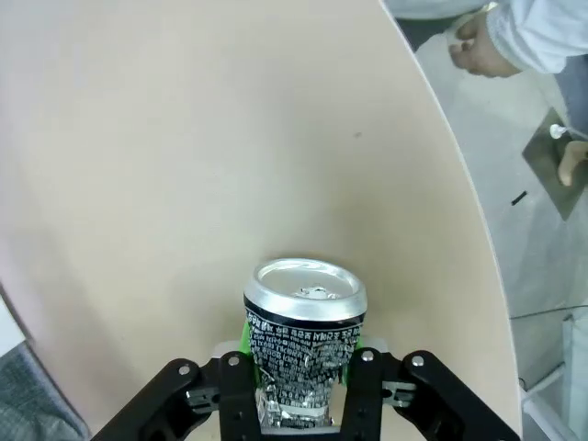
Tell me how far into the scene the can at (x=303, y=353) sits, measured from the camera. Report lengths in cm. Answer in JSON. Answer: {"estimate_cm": 10.9}
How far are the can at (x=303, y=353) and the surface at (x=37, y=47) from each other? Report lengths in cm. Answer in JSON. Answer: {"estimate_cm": 23.8}
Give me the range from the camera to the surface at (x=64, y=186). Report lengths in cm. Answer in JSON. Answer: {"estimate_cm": 16.2}
